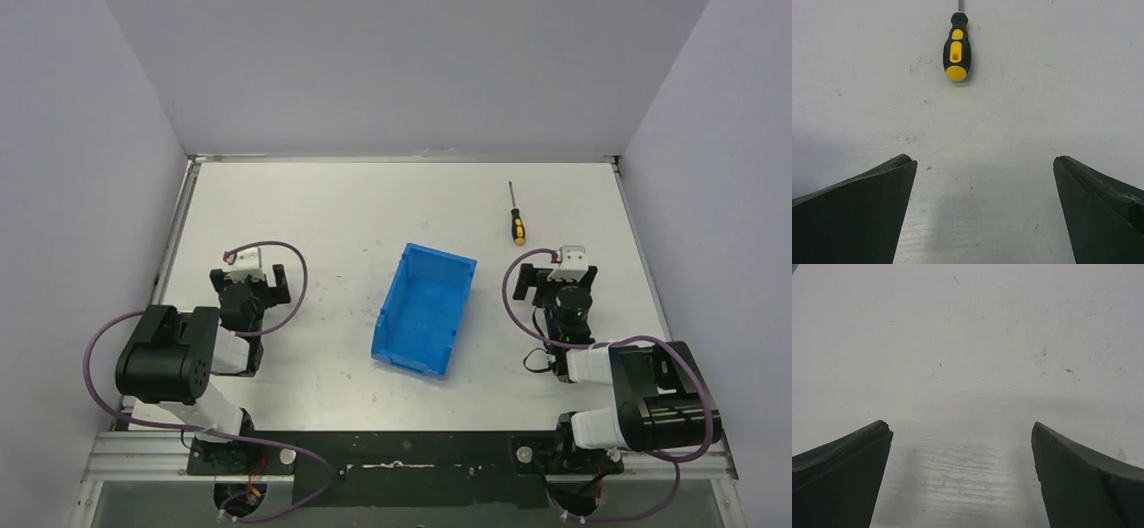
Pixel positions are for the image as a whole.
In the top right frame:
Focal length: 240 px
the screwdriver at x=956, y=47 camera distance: 253 mm
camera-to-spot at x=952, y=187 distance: 212 mm
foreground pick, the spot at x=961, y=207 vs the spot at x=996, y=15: the spot at x=961, y=207
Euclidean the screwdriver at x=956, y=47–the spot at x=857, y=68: 118 mm
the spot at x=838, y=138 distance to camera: 242 mm
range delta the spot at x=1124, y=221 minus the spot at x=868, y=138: -168 mm
